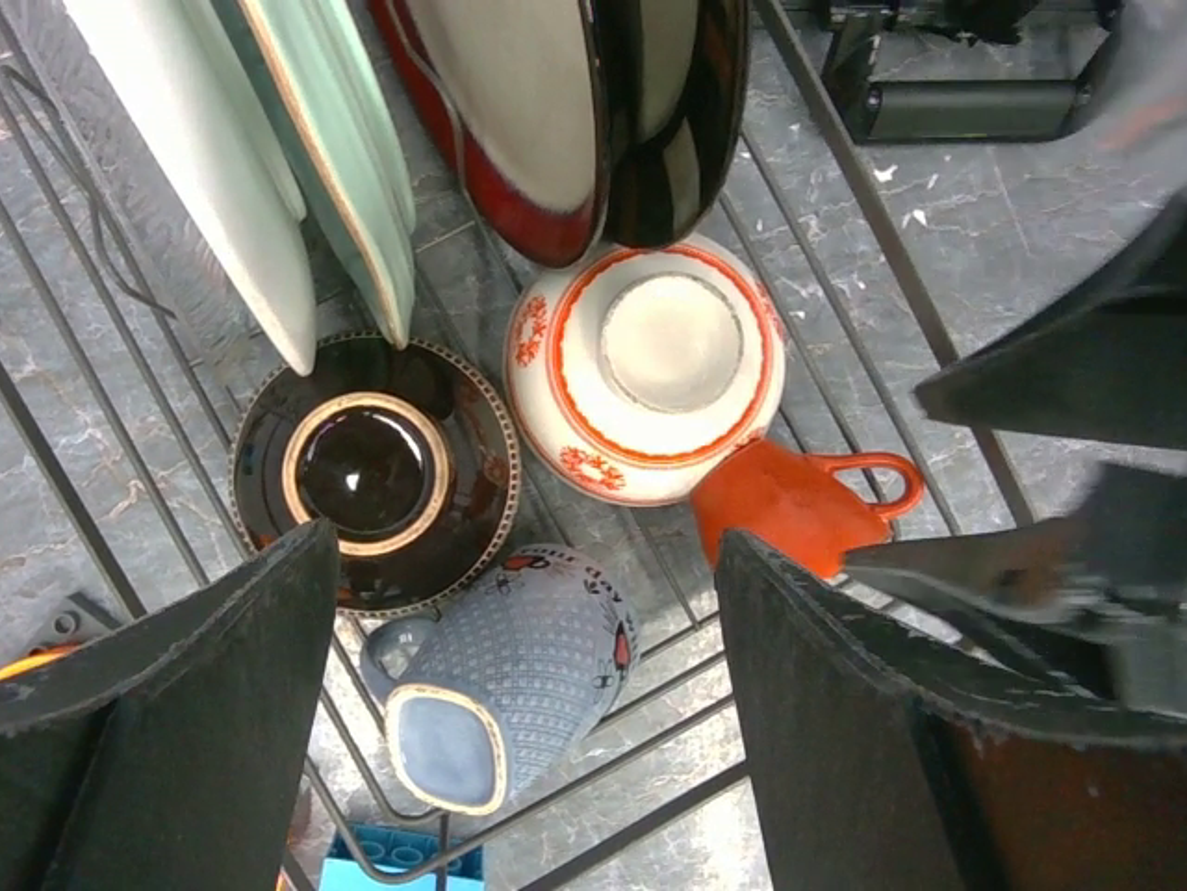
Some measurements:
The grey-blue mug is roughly 62 mm across.
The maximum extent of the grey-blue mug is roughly 96 mm.
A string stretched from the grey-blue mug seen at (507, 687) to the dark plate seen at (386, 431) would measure 90 mm.
